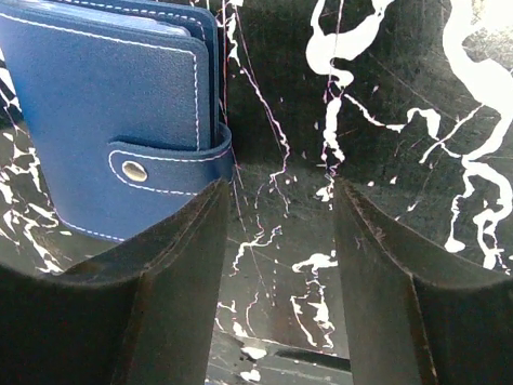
Query: Picture-wise, does getting the card holder at [118, 96] to the small shiny metal stud require moving it down or up?
A: down
B: up
Result: A
Query: Alignment check: must the card holder at [118, 96] move left or right in the picture to be in line with the fixed gripper?
A: right
B: left
Result: A
Query: Does the hand show up to the left of the small shiny metal stud in the frame?
A: No
B: Yes
Result: A
